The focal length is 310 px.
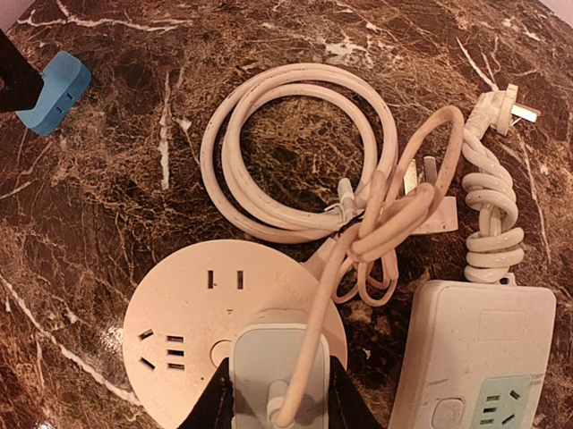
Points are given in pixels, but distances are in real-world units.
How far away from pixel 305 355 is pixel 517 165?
7.08 inches

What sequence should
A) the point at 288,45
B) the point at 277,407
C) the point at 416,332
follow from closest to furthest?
the point at 277,407 < the point at 416,332 < the point at 288,45

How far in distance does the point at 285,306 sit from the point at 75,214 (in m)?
0.146

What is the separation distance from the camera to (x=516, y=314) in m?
0.109

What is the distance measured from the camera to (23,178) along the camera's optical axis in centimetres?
17.8

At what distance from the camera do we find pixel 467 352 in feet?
0.354

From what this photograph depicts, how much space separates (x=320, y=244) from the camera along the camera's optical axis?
15.3cm

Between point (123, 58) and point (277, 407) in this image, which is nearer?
point (277, 407)

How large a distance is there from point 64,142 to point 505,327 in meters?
0.289

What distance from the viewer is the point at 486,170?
0.129 m

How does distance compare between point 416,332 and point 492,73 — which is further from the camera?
point 492,73

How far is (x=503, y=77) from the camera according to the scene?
16.8 centimetres

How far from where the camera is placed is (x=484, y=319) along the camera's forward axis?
0.110 m

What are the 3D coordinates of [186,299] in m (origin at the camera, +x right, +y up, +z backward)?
(-0.038, -0.036, -0.122)

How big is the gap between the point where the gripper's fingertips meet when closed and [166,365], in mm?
56

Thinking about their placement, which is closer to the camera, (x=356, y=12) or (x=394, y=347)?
(x=394, y=347)

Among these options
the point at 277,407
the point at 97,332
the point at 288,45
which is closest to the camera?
the point at 277,407

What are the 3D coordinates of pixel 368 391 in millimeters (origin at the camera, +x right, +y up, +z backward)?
(46, -91, -135)

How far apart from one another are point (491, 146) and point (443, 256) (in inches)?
3.20

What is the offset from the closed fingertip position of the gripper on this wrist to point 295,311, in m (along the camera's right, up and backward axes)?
(0.007, 0.014, -0.023)

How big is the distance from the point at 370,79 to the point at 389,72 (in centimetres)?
1.5

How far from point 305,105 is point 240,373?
14.6 cm

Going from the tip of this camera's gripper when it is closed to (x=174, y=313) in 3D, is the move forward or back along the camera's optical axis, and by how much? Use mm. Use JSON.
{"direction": "forward", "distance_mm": 27}

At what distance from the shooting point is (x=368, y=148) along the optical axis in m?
0.158

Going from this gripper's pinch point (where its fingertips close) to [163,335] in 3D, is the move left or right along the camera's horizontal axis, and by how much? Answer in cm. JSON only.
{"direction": "left", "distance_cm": 5.0}

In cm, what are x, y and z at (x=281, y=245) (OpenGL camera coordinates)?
(0.2, -1.5, -15.5)

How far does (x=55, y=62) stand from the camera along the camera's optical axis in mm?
182
